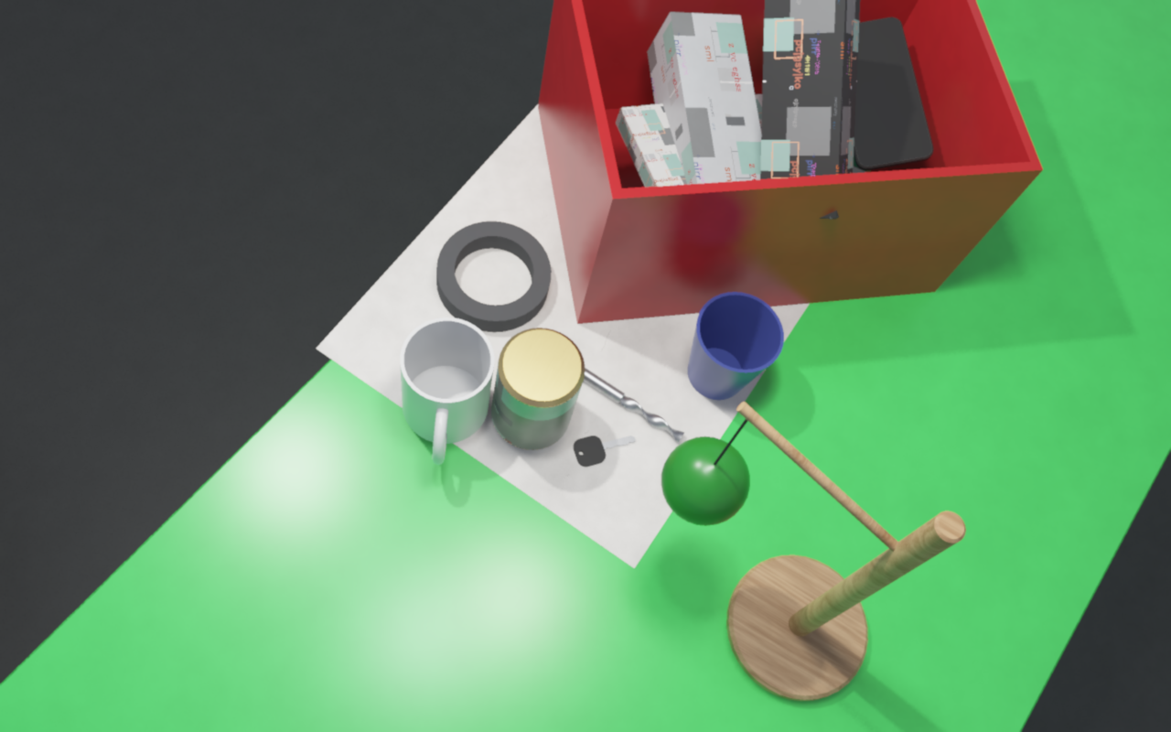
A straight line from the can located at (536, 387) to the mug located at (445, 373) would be 6 inches long.
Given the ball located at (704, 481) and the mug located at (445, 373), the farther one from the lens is the mug.
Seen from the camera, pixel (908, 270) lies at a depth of 42 inches.
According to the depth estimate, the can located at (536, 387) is 36 inches from the camera.
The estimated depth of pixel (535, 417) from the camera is 36 inches.
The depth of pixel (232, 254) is 82 inches.
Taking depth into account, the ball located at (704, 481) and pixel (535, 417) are 8 inches apart.
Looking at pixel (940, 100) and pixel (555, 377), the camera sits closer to pixel (555, 377).
